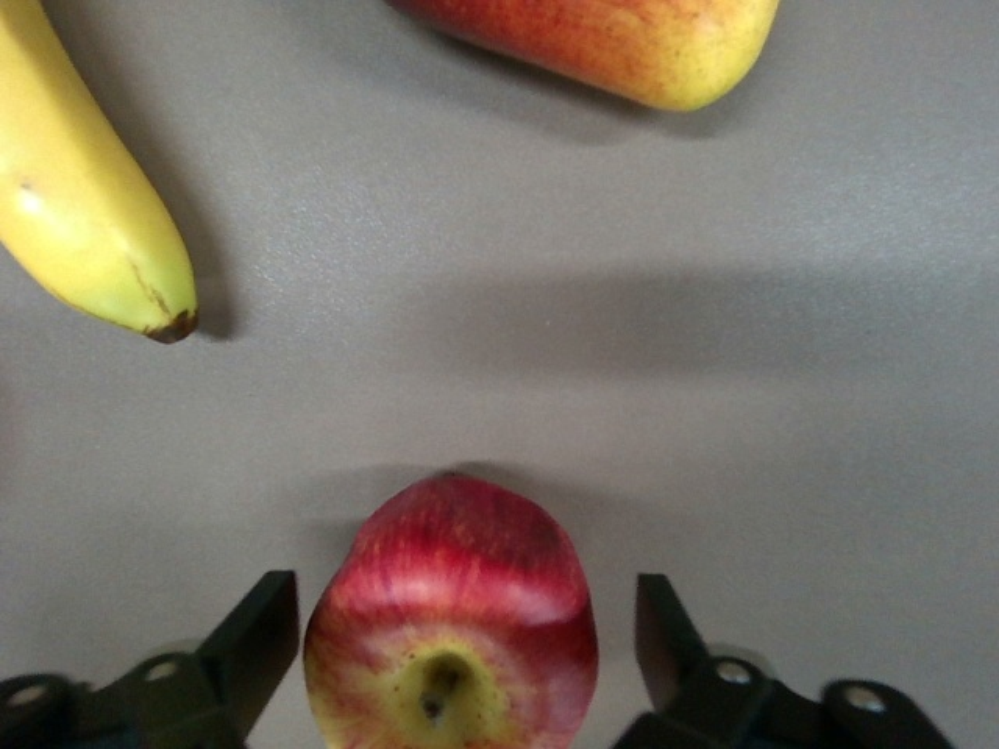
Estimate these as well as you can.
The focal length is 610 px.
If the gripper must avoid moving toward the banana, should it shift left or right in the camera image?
right

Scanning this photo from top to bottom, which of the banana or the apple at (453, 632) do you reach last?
the apple

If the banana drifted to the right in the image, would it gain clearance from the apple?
no

